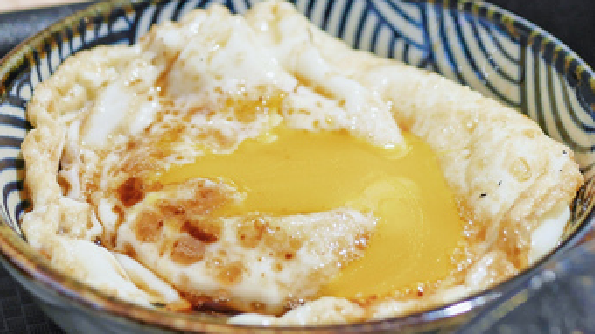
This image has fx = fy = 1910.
Of the spot at (18, 329) and the ceramic bowl rim at (265, 333), the one with the larger depth is the spot at (18, 329).
Straight-line distance, the fried egg at (284, 172) to the ceramic bowl rim at (265, 333): 5.7 centimeters.
The runny egg yolk at (357, 186) lies at roughly 33.2 centimeters from the camera.
In this image, the depth of the fried egg at (284, 172) is roughly 33.5 centimeters.
